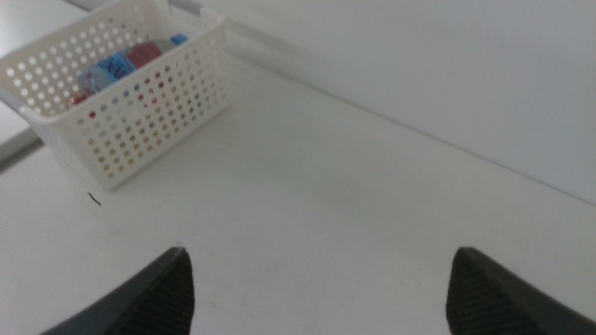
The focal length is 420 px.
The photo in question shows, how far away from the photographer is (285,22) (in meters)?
0.640

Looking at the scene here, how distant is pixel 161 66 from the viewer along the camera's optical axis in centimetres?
50.8

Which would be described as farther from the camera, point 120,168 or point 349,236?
point 120,168

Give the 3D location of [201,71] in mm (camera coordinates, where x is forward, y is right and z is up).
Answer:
(574, -131, 131)

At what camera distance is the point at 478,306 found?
10.0 cm

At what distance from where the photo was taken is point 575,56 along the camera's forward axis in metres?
0.414

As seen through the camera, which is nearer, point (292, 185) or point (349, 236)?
point (349, 236)

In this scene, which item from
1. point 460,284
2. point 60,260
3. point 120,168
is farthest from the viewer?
point 120,168

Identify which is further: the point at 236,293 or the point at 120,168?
the point at 120,168

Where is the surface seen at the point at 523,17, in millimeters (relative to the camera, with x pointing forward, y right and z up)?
(422, 225, 150)

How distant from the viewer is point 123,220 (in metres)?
0.528

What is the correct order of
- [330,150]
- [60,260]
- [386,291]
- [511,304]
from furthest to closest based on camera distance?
[330,150]
[60,260]
[386,291]
[511,304]

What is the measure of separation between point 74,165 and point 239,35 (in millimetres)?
348

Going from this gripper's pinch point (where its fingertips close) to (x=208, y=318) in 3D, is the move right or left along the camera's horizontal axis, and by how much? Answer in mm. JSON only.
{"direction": "left", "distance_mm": 100}

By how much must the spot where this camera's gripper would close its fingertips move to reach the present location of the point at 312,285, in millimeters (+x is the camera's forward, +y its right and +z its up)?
(340, 9, -97)

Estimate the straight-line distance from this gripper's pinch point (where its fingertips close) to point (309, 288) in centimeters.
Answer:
35.2

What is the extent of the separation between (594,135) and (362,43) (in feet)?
0.957

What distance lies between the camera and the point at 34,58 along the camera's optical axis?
56.5 centimetres

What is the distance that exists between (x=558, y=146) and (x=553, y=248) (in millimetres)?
117

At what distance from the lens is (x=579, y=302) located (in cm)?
43.1

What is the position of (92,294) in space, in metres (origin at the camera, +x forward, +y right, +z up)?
(0.463, -0.225, -0.139)

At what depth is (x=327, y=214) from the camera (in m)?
0.521

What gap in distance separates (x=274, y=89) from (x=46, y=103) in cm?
33.3

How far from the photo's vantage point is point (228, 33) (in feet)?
2.451

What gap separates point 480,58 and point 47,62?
1.822 feet

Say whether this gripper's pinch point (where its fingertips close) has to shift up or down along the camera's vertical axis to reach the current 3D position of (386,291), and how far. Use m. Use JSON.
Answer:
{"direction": "down", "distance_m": 0.101}

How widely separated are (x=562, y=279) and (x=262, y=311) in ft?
1.051
